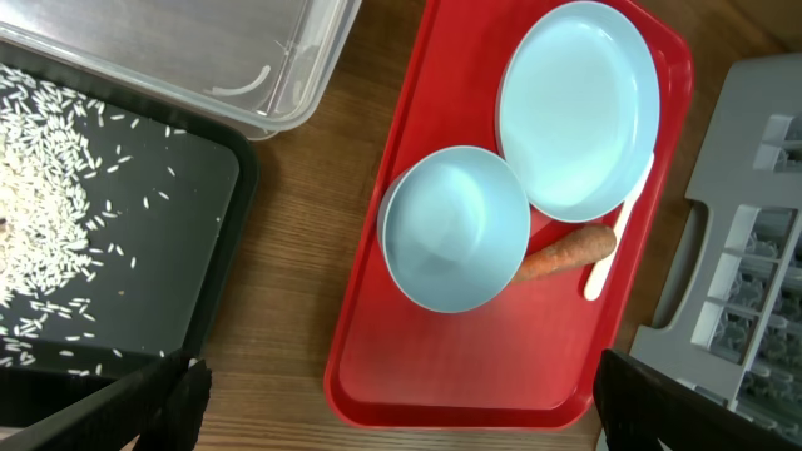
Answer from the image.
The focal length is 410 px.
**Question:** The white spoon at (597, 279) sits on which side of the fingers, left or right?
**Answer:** Pretty sure it's right.

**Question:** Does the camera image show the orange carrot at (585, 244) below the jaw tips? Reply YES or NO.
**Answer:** NO.

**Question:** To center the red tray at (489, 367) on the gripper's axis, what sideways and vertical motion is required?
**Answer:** To line the gripper up with the red tray at (489, 367) in its own frame, it should move 8.2 centimeters right and 21.3 centimeters down.

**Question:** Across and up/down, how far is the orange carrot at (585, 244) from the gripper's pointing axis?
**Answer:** Shift 16.4 centimeters right and 10.1 centimeters down.

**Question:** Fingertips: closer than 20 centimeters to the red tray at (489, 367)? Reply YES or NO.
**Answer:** NO

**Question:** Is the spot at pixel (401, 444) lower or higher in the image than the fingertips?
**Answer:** In the image, the spot at pixel (401, 444) appears lower than the fingertips.

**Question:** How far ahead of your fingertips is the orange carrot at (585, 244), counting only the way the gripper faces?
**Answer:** Approximately 24.7 centimeters.

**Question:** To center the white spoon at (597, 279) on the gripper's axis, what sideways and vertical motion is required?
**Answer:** Move the gripper 19.5 centimeters right and 15.4 centimeters down.

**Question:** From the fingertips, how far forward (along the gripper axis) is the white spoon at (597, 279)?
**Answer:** 27.0 centimeters in the pointing direction.

